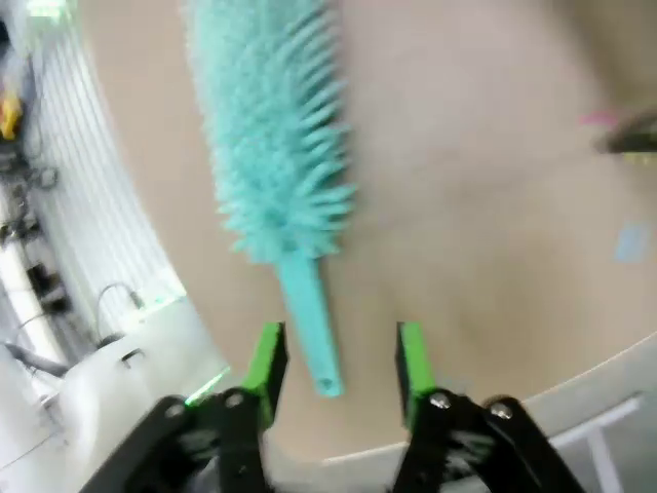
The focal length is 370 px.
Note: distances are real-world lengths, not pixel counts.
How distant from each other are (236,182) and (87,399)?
11.82 inches

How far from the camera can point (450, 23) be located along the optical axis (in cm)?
22.9

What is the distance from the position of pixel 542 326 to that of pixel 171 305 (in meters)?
0.490

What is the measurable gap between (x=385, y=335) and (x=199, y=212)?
209 millimetres

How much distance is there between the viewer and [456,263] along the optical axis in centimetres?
27.5

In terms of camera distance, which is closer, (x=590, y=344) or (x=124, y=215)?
(x=590, y=344)

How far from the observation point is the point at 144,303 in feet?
1.829

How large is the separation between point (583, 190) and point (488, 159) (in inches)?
3.09

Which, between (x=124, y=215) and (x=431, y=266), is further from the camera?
(x=124, y=215)

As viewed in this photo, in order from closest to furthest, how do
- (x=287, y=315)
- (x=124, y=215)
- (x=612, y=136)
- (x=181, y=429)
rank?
(x=181, y=429) < (x=612, y=136) < (x=287, y=315) < (x=124, y=215)

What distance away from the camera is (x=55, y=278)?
68.5cm

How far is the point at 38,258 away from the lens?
0.672m

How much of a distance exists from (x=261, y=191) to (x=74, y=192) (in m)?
0.578

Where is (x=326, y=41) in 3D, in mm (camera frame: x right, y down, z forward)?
(-1, -166, 259)

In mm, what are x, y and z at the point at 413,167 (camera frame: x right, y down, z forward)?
(63, -64, 269)

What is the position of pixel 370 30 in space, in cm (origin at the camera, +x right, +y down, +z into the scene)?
(3.2, -17.2, 25.0)

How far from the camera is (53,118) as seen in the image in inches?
23.73

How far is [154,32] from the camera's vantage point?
12.41 inches

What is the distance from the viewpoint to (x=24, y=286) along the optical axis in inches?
23.95

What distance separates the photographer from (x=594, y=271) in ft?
0.777

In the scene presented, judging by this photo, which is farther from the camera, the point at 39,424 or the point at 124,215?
the point at 124,215

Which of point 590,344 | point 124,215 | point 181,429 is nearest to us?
point 181,429

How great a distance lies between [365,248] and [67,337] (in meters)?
0.730
